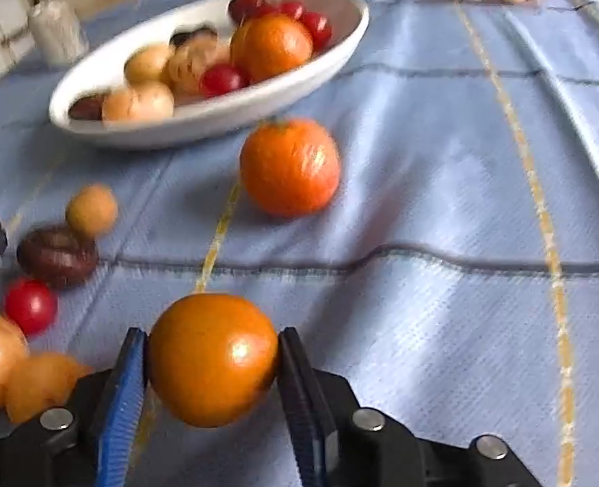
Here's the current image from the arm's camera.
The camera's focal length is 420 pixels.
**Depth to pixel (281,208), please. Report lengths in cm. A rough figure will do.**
18 centimetres

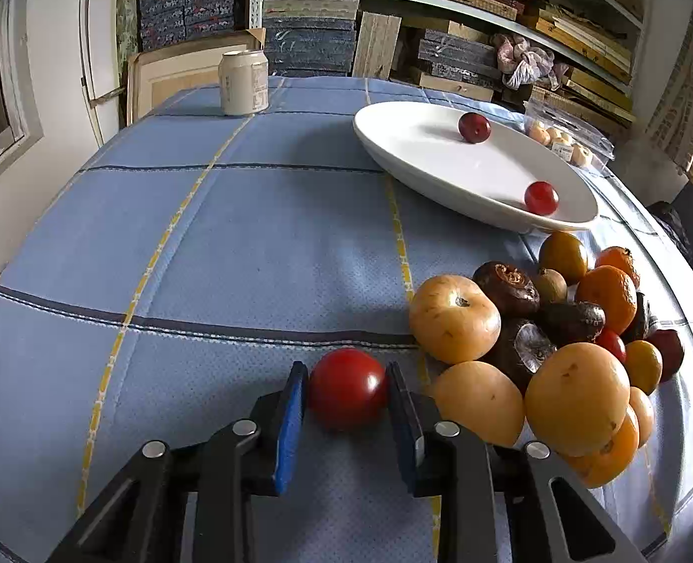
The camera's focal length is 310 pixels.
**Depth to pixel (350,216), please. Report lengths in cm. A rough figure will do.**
21 centimetres

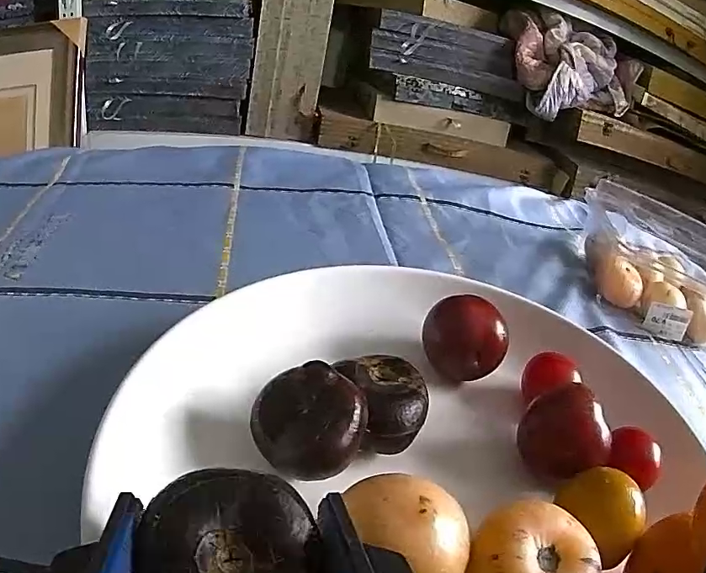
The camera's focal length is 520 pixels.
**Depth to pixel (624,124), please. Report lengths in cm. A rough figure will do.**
113 centimetres

